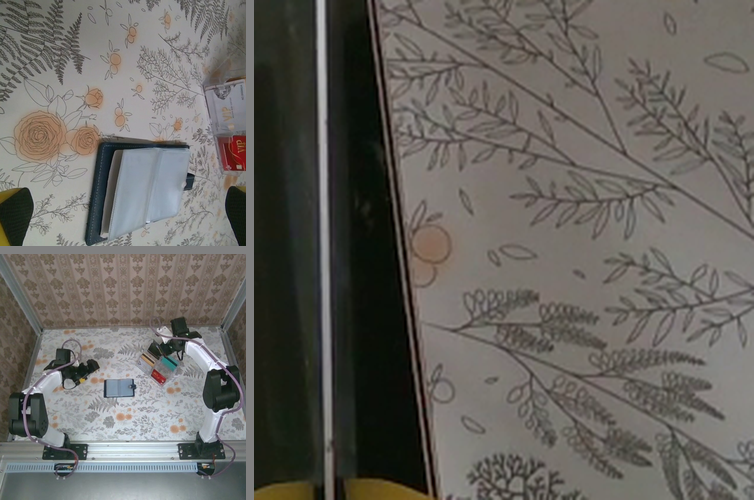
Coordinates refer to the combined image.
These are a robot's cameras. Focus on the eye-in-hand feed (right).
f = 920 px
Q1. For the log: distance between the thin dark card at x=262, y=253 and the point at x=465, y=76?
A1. About 12.3 centimetres.

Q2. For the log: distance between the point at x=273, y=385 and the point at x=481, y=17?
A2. About 14.4 centimetres.

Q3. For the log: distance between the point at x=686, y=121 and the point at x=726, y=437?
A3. About 8.1 centimetres.

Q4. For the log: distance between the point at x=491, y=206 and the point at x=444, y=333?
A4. About 3.5 centimetres.

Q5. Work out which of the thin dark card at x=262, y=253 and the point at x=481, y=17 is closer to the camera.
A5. The thin dark card at x=262, y=253 is closest.

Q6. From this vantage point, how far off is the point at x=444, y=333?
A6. Around 23.5 centimetres.

